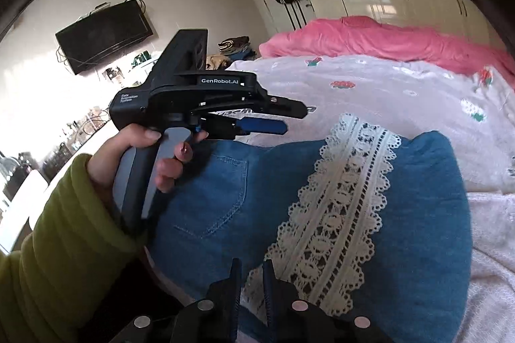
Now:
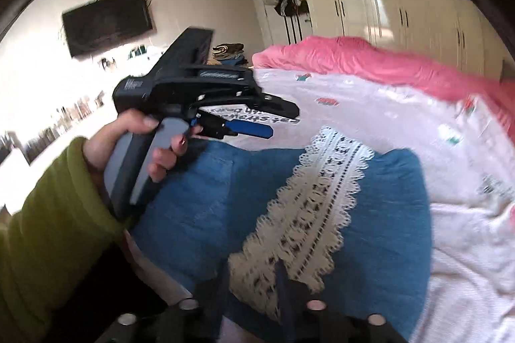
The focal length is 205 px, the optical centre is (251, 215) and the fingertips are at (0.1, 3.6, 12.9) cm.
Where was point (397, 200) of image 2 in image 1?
[431, 195]
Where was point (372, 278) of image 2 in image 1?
[407, 292]
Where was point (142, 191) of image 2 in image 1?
[152, 205]
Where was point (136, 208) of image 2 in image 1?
[148, 222]
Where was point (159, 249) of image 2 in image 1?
[177, 264]
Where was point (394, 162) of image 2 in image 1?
[423, 148]
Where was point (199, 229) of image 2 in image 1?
[215, 240]
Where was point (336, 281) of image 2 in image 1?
[368, 298]
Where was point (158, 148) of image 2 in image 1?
[162, 159]
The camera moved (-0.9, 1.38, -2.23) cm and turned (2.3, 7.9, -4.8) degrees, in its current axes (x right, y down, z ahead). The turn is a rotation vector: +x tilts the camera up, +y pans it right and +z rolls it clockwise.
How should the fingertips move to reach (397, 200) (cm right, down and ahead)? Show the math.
Same point in image 1: (431, 195)
Lens distortion: large, but it has little effect on this depth
Without the rotation = (431, 195) rotated by (-2.3, -7.9, 4.8) degrees = (386, 217)
Parallax in y = 217 - 200 = 17 px
Pixels from centre = 217 - 215 = 2 px
Depth = (focal length × move down - pixels from centre × move ahead) / parallax = (205 × 1.38 - 2 × (-2.23)) / 17 = (282.9 - (-4.46)) / 17 = 287.36 / 17 = 16.9 cm
Right of the camera ≈ 14.7 cm
Down from the camera ≈ -1.5 cm
Offset = (right, down, depth) - fingertips = (14.7, -1.5, 16.9) - (0.1, 3.6, 12.9) = (14.6, -5.1, 4.0) cm
Would the fingertips close on that exact spot? no
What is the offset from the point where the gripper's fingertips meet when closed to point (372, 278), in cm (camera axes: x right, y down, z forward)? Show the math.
Same point in image 1: (407, 292)
Lens distortion: too large to triangulate
Depth by eye ≈ 13.0 cm
Right of the camera ≈ 9.2 cm
Down from the camera ≈ 4.8 cm
Offset = (right, down, depth) - fingertips = (9.2, 4.8, 13.0) - (0.1, 3.6, 12.9) = (9.1, 1.2, 0.1) cm
Would the fingertips close on that exact spot? no
